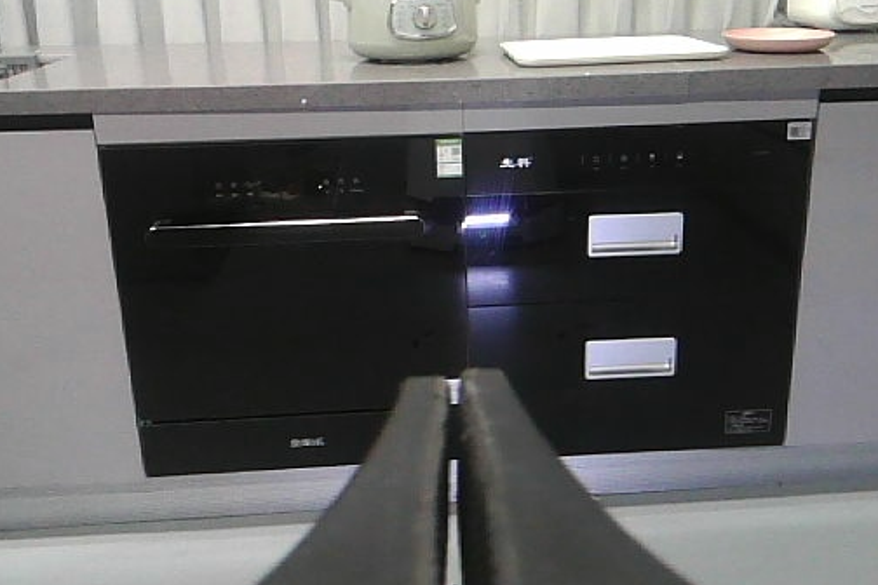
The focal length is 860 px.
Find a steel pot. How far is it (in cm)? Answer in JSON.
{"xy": [403, 20], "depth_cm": 154.5}
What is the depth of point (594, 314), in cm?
150.4
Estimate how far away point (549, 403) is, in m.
1.177
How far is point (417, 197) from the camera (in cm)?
140.7
